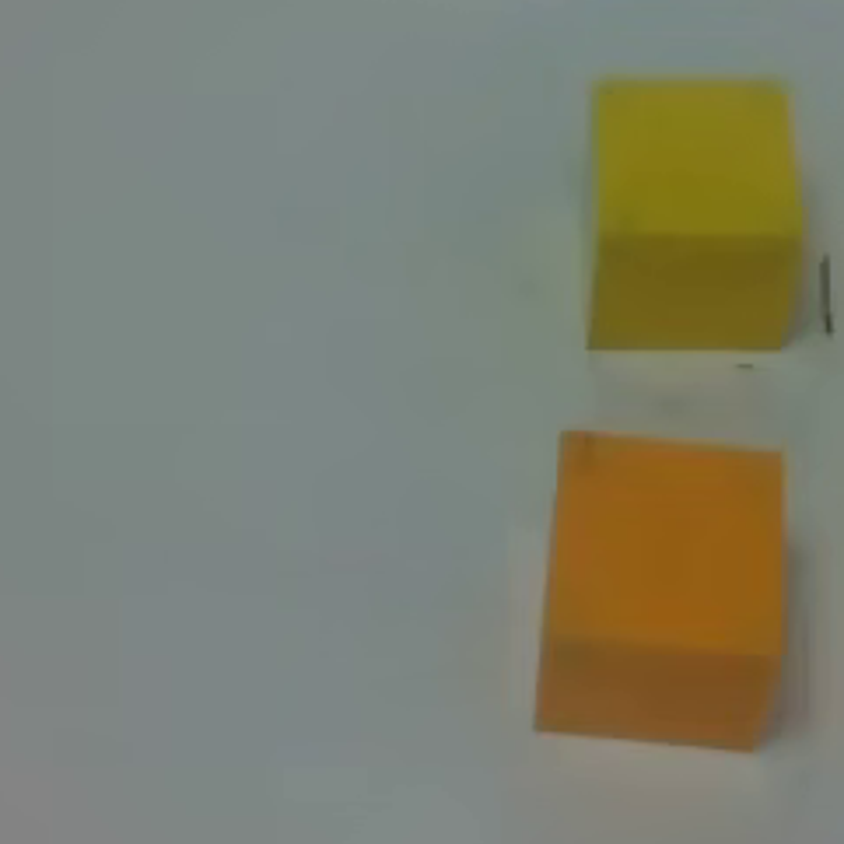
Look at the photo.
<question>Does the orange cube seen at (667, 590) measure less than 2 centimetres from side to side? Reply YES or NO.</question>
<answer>NO</answer>
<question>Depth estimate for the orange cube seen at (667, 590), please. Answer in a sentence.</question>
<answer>The estimated depth of the orange cube seen at (667, 590) from the camera is 35.6 centimetres.</answer>
